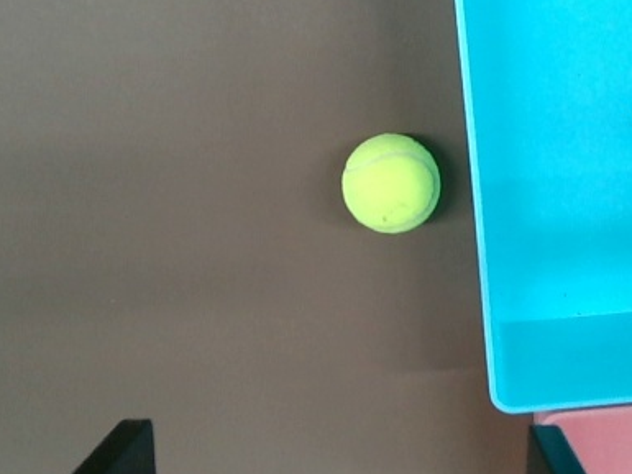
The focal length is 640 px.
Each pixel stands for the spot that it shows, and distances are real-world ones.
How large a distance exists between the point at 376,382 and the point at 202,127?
0.24 meters

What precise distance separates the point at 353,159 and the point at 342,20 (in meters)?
0.10

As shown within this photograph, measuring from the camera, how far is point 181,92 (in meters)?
0.46

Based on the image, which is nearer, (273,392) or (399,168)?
(399,168)

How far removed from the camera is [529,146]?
1.431 ft

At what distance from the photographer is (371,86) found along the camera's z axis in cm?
44.0

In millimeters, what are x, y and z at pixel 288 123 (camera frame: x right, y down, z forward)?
(-19, -82, 459)

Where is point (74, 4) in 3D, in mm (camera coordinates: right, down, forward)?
(-166, -162, 452)

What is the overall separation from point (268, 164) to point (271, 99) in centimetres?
4.8

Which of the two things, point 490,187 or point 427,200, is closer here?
point 427,200

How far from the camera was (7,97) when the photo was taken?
483 millimetres

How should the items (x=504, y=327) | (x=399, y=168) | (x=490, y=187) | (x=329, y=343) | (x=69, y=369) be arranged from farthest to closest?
(x=69, y=369)
(x=329, y=343)
(x=504, y=327)
(x=490, y=187)
(x=399, y=168)

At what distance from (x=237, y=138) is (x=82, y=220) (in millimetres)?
140

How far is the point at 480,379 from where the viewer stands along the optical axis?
19.91 inches

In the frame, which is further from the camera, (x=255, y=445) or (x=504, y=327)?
(x=255, y=445)

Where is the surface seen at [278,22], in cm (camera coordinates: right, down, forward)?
(-2.5, -14.8, 43.5)

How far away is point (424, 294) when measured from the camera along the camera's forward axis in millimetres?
488

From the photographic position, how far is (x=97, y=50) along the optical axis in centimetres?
46.0

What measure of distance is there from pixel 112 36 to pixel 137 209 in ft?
0.41

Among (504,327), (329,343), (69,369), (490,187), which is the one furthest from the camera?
(69,369)

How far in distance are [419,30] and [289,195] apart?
0.15 meters

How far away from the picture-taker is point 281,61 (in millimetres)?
444

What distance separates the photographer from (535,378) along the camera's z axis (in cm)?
41.8
